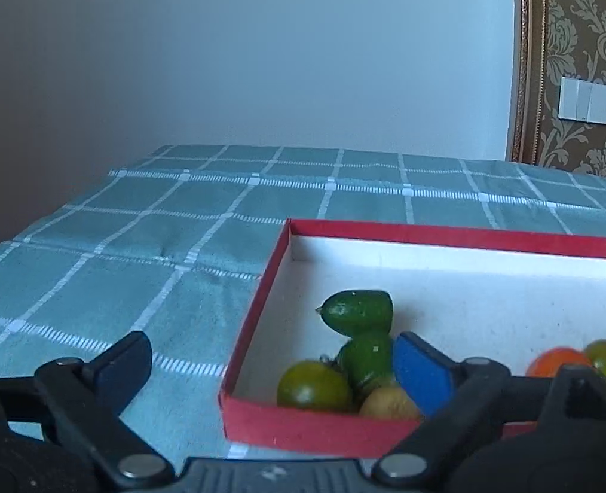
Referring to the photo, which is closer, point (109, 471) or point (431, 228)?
point (109, 471)

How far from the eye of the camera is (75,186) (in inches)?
31.97

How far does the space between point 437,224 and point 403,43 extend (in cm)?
49.8

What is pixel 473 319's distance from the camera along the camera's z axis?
27.0 centimetres

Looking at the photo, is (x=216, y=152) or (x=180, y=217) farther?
(x=216, y=152)

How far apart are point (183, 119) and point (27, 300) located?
58.1 centimetres

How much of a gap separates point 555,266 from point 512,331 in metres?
0.094

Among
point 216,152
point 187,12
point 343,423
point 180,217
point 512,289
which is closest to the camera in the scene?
point 343,423

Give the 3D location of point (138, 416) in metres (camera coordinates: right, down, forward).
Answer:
(-0.079, 0.085, 0.198)

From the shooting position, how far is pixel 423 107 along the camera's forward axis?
81.5 cm

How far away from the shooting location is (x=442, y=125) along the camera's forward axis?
0.834 m

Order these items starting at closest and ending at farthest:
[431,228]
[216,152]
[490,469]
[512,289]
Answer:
[490,469] → [512,289] → [431,228] → [216,152]

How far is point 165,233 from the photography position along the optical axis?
0.380 meters

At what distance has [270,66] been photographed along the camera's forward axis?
762mm

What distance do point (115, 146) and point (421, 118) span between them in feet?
1.960

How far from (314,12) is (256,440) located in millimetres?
743

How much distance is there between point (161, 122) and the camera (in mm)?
785

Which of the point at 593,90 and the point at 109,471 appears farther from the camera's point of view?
the point at 593,90

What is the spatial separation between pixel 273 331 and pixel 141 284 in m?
0.114

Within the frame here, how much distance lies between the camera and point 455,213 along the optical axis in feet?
1.433

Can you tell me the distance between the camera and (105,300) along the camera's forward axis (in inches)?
11.24

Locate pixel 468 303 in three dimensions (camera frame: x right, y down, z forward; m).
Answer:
(0.112, 0.039, 0.286)

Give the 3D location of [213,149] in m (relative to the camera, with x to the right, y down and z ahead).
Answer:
(-0.133, -0.145, 0.648)
